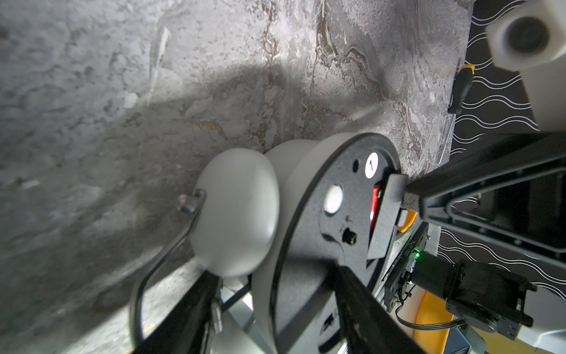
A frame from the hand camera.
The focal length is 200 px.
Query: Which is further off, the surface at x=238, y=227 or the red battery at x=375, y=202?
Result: red battery at x=375, y=202
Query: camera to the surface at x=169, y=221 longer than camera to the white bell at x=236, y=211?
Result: Yes.
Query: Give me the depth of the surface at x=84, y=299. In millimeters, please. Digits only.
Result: 76
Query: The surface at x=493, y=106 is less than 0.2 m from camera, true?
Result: No.
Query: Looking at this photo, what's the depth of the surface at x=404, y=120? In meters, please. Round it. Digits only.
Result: 0.25
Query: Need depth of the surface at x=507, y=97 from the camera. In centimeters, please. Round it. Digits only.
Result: 43
